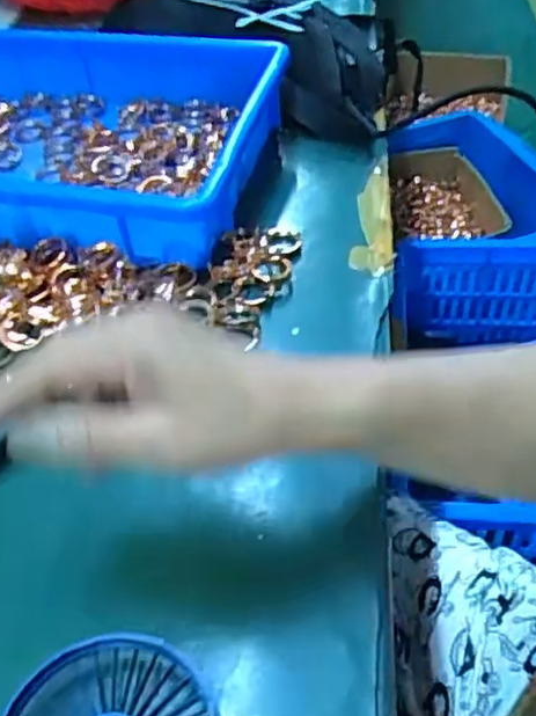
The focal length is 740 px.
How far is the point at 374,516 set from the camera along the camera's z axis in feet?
1.216

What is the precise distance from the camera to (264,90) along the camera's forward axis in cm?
53.3

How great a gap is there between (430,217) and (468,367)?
3.573 feet

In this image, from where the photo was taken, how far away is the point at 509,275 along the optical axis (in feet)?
3.518

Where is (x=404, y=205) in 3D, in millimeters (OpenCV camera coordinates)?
(255, -283, 1372)

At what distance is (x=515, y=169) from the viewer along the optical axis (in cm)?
134.7

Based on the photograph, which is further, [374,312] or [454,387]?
[374,312]

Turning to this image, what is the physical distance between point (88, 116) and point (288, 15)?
0.186 meters

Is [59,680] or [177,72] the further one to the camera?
[177,72]

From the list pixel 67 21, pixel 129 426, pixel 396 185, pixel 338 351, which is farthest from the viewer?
pixel 396 185

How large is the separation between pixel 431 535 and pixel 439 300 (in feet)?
1.926

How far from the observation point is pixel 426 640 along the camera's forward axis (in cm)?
53.8

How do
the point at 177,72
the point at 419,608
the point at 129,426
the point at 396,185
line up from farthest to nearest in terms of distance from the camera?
the point at 396,185 → the point at 177,72 → the point at 419,608 → the point at 129,426

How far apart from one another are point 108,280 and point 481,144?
3.555ft

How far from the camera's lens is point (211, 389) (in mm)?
283

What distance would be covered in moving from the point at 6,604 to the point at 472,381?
244 millimetres

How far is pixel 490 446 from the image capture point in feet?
1.100

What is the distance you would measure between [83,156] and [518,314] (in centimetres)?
76.5

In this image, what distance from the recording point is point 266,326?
457 millimetres

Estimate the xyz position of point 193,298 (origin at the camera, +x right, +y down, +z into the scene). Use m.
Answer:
(-0.046, -0.037, 0.458)

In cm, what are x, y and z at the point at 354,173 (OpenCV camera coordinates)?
(6.8, -14.4, 57.8)

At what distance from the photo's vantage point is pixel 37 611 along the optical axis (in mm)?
345
